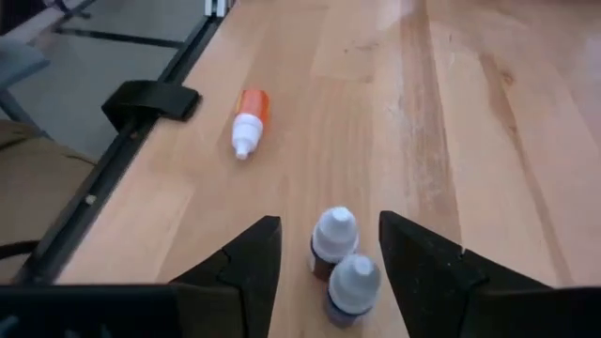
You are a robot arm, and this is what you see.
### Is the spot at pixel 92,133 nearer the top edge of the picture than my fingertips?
yes

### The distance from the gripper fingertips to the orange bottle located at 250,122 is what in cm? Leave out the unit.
8.8

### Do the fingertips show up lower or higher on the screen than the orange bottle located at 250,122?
lower

